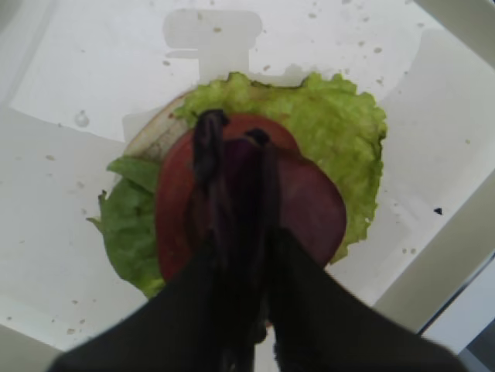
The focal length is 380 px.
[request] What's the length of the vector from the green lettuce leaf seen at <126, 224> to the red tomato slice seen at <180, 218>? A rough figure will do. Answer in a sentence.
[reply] The 3D distance between the green lettuce leaf seen at <126, 224> and the red tomato slice seen at <180, 218> comes to 29 millimeters.
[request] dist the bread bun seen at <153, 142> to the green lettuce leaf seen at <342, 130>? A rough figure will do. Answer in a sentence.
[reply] The vector from the bread bun seen at <153, 142> to the green lettuce leaf seen at <342, 130> has a length of 76 millimeters.
